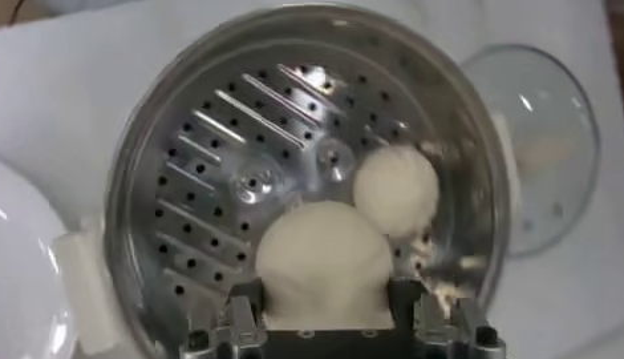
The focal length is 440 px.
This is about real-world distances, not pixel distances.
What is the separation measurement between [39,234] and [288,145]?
0.27m

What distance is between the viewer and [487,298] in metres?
0.34

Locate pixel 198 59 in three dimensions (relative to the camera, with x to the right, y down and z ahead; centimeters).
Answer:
(-7.4, -7.8, 28.7)

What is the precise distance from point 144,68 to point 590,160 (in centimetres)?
61.2

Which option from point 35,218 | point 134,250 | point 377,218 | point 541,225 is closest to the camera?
point 134,250

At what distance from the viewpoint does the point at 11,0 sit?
1.05 m

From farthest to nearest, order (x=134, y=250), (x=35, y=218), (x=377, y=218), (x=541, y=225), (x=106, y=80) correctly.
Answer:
1. (x=541, y=225)
2. (x=106, y=80)
3. (x=35, y=218)
4. (x=377, y=218)
5. (x=134, y=250)

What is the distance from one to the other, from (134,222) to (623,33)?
6.079 feet

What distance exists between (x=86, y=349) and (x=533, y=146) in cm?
54.9

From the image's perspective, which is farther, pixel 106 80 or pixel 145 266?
pixel 106 80

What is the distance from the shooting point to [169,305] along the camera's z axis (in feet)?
1.11

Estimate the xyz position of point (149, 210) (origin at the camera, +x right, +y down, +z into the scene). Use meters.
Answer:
(-0.126, 0.024, 0.336)

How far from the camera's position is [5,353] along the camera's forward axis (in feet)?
1.41

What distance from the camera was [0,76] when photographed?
1.428 feet

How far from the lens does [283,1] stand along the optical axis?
51.7 cm

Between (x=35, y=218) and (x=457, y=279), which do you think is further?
(x=35, y=218)

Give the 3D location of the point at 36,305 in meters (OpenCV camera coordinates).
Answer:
(-0.280, 0.127, 0.436)

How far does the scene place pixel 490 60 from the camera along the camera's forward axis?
1.917 feet

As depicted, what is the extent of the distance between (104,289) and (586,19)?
69.9 cm

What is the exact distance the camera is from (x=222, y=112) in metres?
0.35

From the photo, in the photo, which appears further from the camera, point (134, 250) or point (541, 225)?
point (541, 225)

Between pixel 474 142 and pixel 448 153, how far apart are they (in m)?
0.04

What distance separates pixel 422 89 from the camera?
366mm
